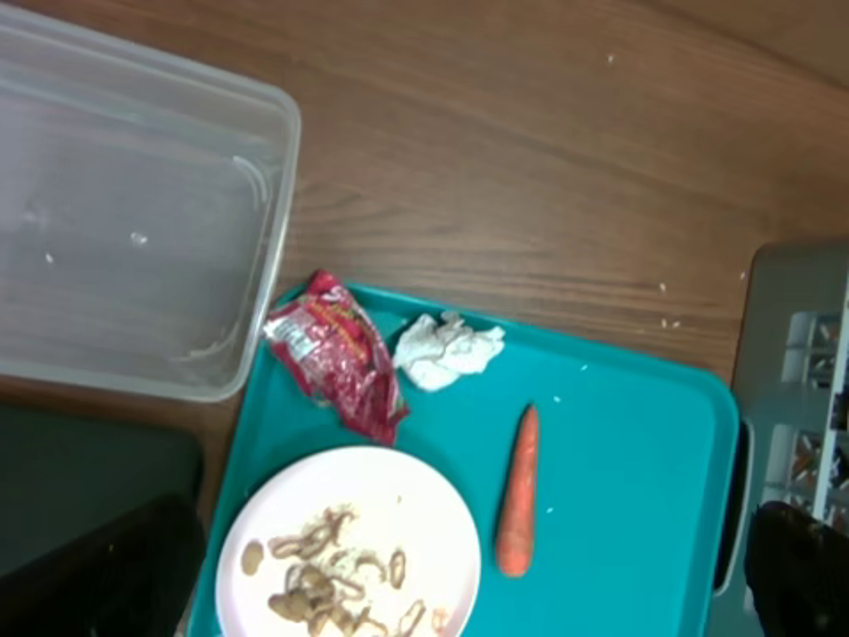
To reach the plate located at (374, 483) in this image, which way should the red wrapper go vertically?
down
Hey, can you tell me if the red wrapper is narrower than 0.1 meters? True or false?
true
